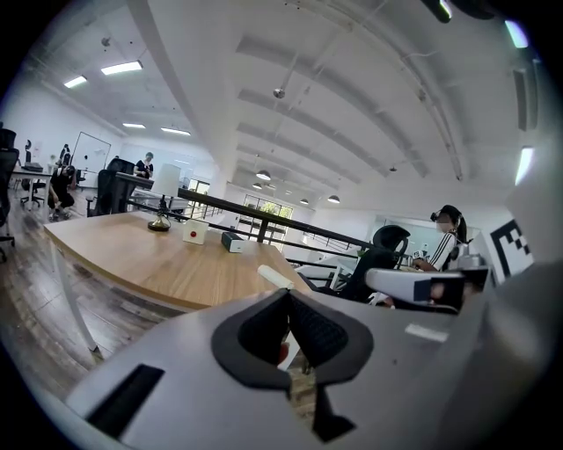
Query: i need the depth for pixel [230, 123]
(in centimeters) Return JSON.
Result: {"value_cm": 322.2}
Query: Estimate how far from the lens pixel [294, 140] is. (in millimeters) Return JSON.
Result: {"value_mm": 3964}
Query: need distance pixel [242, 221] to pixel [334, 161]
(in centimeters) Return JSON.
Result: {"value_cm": 499.0}
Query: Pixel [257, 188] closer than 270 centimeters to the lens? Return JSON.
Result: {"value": false}
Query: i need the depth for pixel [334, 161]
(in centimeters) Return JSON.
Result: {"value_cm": 445.8}
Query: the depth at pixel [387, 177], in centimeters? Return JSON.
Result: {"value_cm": 429.9}
